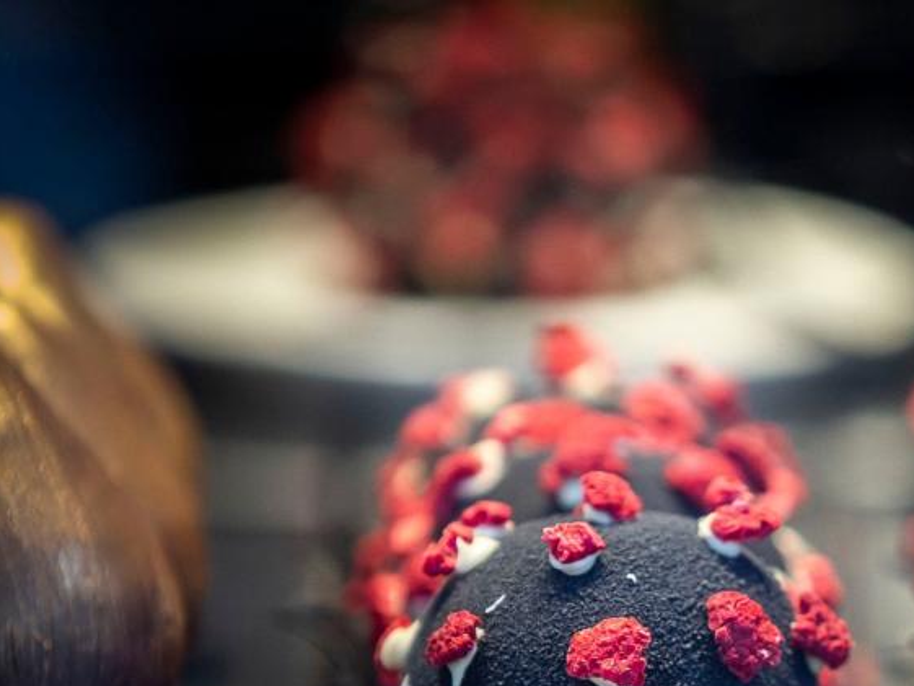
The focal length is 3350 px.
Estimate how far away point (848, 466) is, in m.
0.763
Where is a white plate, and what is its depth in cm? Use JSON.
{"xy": [342, 331], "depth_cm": 81.7}
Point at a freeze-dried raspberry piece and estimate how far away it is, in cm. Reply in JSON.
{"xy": [743, 634], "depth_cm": 50.1}
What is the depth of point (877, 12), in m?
0.912
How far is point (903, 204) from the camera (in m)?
0.981
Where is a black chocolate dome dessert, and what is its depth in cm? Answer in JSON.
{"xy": [605, 644], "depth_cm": 49.6}
